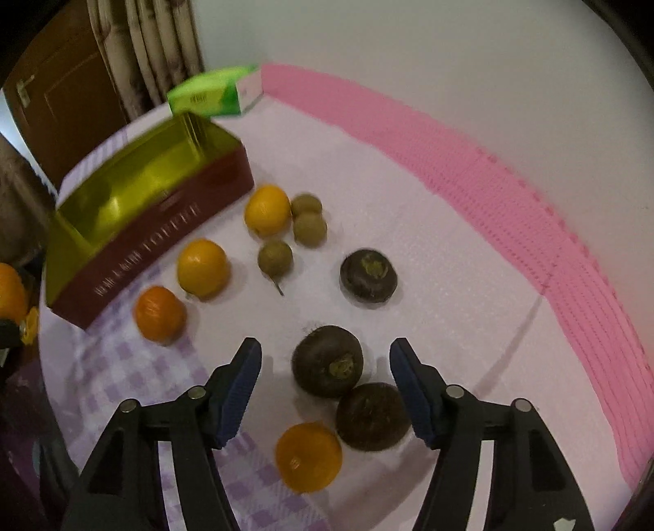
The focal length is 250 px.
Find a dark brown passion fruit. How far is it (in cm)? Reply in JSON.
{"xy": [368, 275], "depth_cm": 15.7}
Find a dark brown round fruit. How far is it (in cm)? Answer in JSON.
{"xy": [328, 360], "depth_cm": 12.3}
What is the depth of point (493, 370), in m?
0.14
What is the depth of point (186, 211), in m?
0.18
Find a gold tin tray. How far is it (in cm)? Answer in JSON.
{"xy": [189, 159], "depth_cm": 25.1}
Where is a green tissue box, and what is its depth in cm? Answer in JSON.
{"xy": [225, 91], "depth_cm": 26.1}
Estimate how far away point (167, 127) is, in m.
0.24
